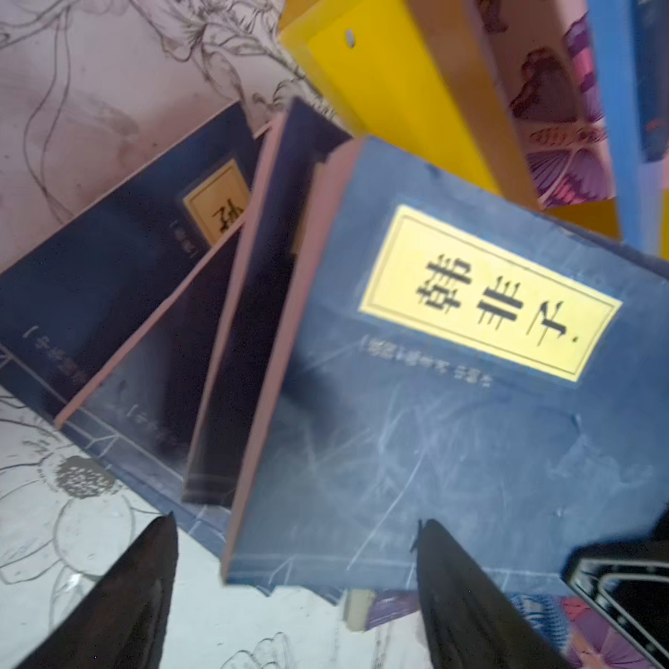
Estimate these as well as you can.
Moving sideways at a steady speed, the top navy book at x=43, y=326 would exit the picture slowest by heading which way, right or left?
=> right
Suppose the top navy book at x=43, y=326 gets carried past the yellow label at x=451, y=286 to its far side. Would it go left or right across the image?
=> right
